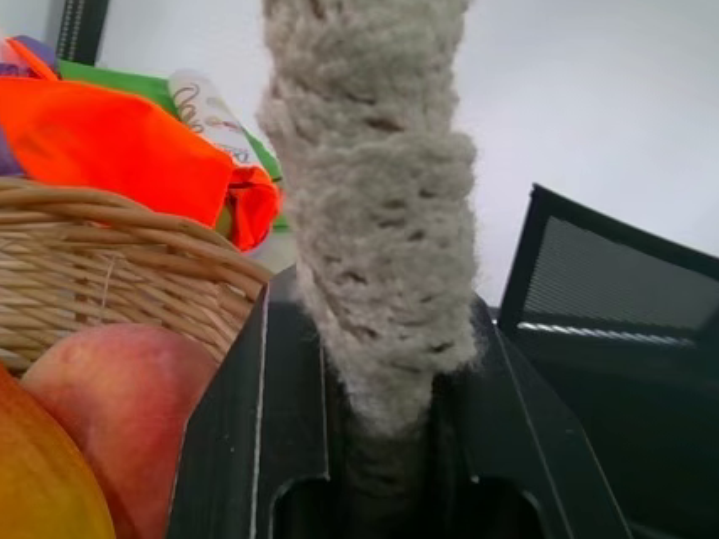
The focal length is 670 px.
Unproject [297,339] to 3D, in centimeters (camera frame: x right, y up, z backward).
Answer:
(-0.6, -0.7, -6.6)

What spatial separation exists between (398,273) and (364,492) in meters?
0.023

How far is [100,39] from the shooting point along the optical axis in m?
0.771

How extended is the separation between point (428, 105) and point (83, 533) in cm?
11.3

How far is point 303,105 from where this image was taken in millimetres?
60

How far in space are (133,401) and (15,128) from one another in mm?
258

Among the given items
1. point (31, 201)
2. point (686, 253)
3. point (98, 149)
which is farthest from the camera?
point (686, 253)

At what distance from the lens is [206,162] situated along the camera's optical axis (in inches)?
14.41

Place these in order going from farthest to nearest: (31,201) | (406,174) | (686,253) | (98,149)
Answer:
(686,253) → (98,149) → (31,201) → (406,174)

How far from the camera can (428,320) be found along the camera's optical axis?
63 mm

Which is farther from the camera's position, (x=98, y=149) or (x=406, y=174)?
(x=98, y=149)

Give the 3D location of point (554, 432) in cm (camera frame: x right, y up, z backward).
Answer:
(1.7, -1.5, -6.2)

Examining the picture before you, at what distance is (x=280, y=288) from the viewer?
0.238 ft

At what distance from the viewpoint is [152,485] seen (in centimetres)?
15.3

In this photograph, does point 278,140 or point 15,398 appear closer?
point 278,140

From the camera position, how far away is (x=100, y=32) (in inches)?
30.20

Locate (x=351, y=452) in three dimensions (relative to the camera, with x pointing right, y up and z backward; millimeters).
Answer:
(-1, -18, -66)

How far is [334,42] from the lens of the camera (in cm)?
5.9

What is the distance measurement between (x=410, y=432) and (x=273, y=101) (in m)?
0.034

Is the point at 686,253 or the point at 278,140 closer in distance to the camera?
the point at 278,140

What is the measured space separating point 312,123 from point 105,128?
339 mm

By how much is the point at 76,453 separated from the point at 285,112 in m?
0.112

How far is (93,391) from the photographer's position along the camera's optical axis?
0.532 feet
